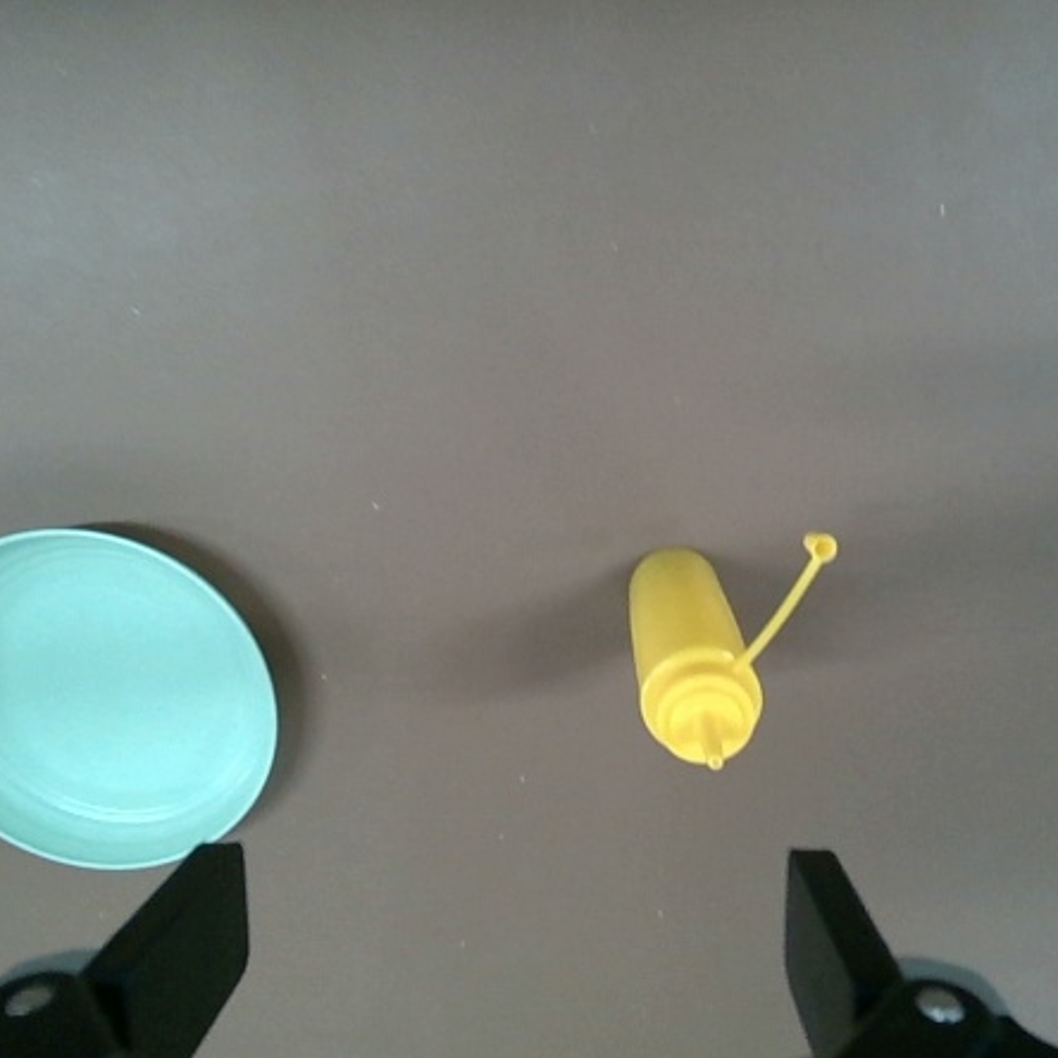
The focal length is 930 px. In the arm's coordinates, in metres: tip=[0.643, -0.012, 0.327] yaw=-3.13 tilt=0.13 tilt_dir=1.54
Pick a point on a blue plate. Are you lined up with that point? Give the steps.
Blue plate: at (89, 701)
Where the gripper would land: (560, 496)
Gap right in the image ≈ -0.261 m
Gap up in the image ≈ -0.111 m
Image right, in the arm's axes = (cos(yaw), sin(yaw)) = (cos(-3.13), sin(-3.13)) = (-1.000, -0.012)
Image up, in the arm's axes = (-sin(yaw), cos(yaw)) = (0.012, -1.000)
Move = gap right × image right + gap up × image up = -0.261 × (-1.000, -0.012) + (-0.111) × (0.012, -1.000) = (0.260, 0.114) m
Goal = tip + move = (0.643, -0.012) + (0.260, 0.114) = (0.903, 0.102) m
Length of the move = √(0.260² + 0.114²) = 0.284 m
Lined up (within 0.02 m)? 0.284 ≥ 0.02, so no
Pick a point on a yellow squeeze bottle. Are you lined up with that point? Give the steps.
Yellow squeeze bottle: at (704, 696)
Where the gripper would land: (560, 496)
Gap right in the image ≈ 0.056 m
Gap up in the image ≈ -0.047 m
Image right, in the arm's axes = (cos(yaw), sin(yaw)) = (cos(-3.13), sin(-3.13)) = (-1.000, -0.012)
Image up, in the arm's axes = (-sin(yaw), cos(yaw)) = (0.012, -1.000)
Move = gap right × image right + gap up × image up = 0.056 × (-1.000, -0.012) + (-0.047) × (0.012, -1.000) = (-0.057, 0.046) m
Goal = tip + move = (0.643, -0.012) + (-0.057, 0.046) = (0.586, 0.034) m
Length of the move = √((-0.057)² + 0.046²) = 0.073 m
Lined up (within 0.02 m)? 0.073 ≥ 0.02, so no
